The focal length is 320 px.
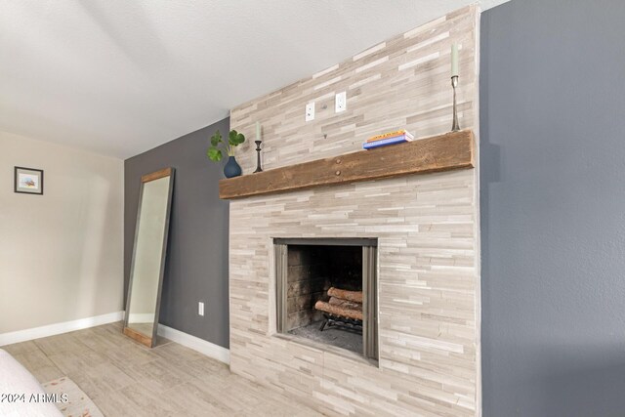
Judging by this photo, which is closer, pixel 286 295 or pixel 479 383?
pixel 479 383

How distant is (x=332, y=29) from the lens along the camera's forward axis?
166cm

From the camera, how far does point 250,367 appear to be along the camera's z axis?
2332mm

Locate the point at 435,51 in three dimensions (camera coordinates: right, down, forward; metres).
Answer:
(0.61, -0.79, 1.58)

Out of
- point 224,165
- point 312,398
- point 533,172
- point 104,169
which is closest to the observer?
point 533,172

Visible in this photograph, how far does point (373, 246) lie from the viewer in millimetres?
1766

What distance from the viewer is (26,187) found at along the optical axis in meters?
3.35

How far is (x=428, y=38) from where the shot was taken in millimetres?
1605

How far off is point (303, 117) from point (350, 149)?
1.49 feet

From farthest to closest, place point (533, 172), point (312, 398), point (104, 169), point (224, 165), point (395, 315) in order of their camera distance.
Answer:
point (104, 169)
point (224, 165)
point (312, 398)
point (395, 315)
point (533, 172)

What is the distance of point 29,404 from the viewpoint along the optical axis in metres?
1.02

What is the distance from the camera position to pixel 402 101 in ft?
5.55

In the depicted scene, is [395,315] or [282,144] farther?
[282,144]

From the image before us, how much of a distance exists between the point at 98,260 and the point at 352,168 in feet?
12.0

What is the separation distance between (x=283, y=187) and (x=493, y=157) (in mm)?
1189

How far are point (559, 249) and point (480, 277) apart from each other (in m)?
0.33

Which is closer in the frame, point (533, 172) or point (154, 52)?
point (533, 172)

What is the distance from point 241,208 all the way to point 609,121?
213 centimetres

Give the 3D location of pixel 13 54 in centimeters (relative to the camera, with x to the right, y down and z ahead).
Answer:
(-171, -88, 181)

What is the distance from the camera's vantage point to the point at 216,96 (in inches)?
95.0

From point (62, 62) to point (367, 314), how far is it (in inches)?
92.9

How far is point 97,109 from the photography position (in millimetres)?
2635

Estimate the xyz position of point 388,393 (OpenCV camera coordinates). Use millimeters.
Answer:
(395, 964, 1653)
